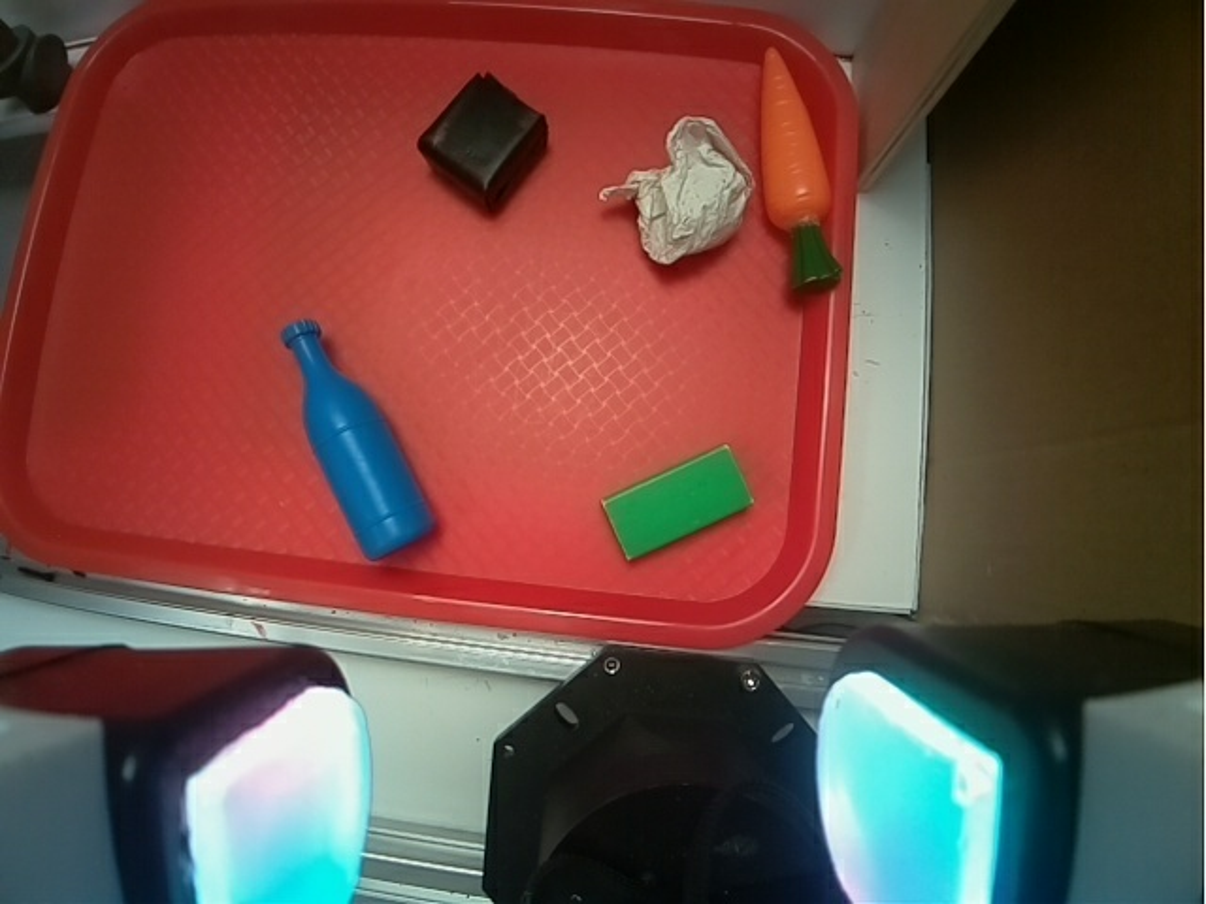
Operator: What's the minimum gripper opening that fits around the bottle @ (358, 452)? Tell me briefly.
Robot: Best guess: 3.4cm.
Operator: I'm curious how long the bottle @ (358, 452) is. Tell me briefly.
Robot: I'd guess 11.2cm.
